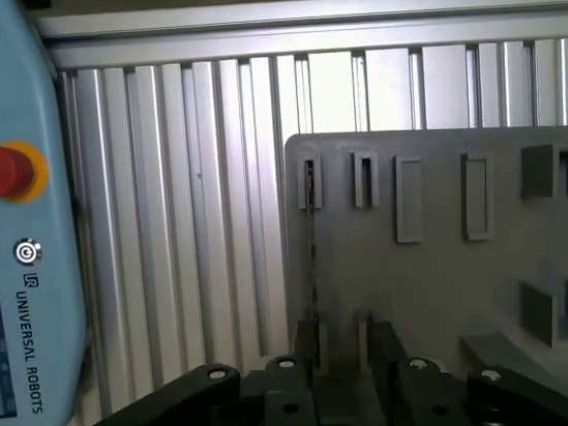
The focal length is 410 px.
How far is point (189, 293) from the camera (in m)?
0.292
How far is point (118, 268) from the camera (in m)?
0.290
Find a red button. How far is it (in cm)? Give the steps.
Location: (8, 173)
Opposite edges: (8, 148), (8, 196)
Size in the image = 196 - 148 = 48 px
Physical size ≈ 2.8 cm
Depth = focal length * physical size / size in the image = 410 * 2.8 / 48 = 23.9 cm
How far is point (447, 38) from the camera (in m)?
0.280
